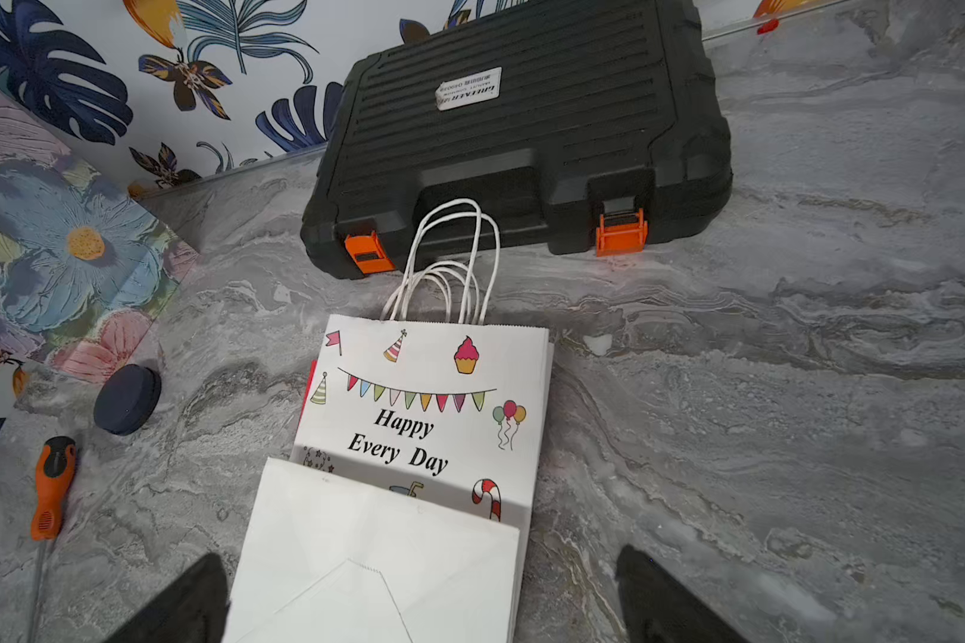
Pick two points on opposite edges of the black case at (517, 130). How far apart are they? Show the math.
Real span: about 36.4 cm
Opposite edges: (326, 152), (718, 107)
Span in pixels = sqrt((718 - 326)^2 + (152 - 107)^2) = 395 px
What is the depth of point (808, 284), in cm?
29.4
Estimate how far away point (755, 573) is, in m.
0.238
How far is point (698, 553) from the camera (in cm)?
25.1
